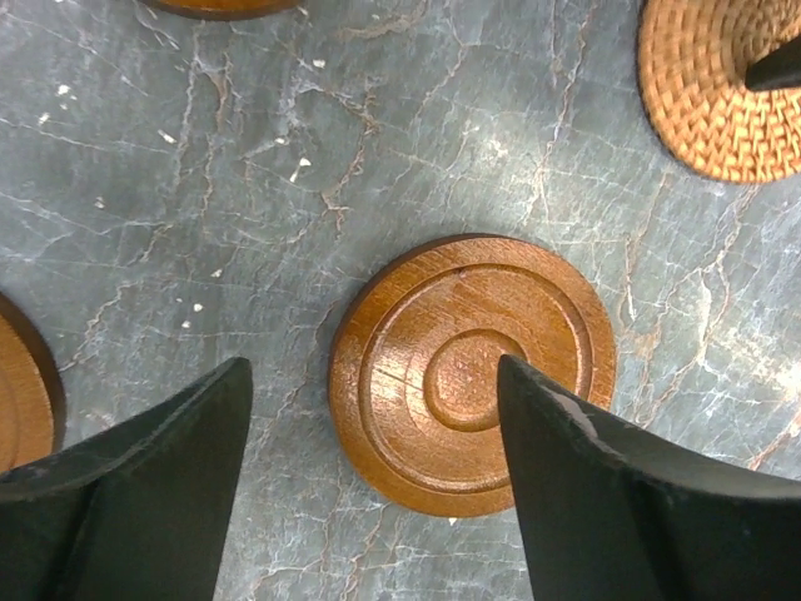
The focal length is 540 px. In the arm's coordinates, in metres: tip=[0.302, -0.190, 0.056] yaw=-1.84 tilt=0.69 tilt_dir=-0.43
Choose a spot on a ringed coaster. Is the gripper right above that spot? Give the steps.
Ringed coaster: at (478, 299)
Going straight down, the gripper lands at: (358, 333)
Gap right in the picture ≈ 0.043 m
Gap up in the picture ≈ 0.010 m
Picture right, in the arm's axes = (cos(yaw), sin(yaw)) = (cos(-1.84), sin(-1.84)) = (-0.266, -0.964)
Picture up, in the arm's axes = (-sin(yaw), cos(yaw)) = (0.964, -0.266)
Move = gap right × picture right + gap up × picture up = 0.043 × (-0.266, -0.964) + 0.010 × (0.964, -0.266) = (-0.002, -0.044) m
Target = tip + move = (0.302, -0.190) + (-0.002, -0.044) = (0.300, -0.234) m
Distance to move = √((-0.002)² + (-0.044)²) = 0.044 m
Lined up (within 0.02 m)? 0.044 ≥ 0.02, so no
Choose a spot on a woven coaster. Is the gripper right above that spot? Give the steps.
Woven coaster: at (747, 137)
Going straight down, the gripper lands at: (358, 333)
Gap right in the picture ≈ 0.147 m
Gap up in the picture ≈ 0.068 m
Picture right, in the arm's axes = (cos(yaw), sin(yaw)) = (cos(-1.84), sin(-1.84)) = (-0.266, -0.964)
Picture up, in the arm's axes = (-sin(yaw), cos(yaw)) = (0.964, -0.266)
Move = gap right × picture right + gap up × picture up = 0.147 × (-0.266, -0.964) + 0.068 × (0.964, -0.266) = (0.026, -0.160) m
Target = tip + move = (0.302, -0.190) + (0.026, -0.160) = (0.328, -0.350) m
Distance to move = √(0.026² + (-0.160)²) = 0.162 m
Lined up (within 0.02 m)? 0.162 ≥ 0.02, so no
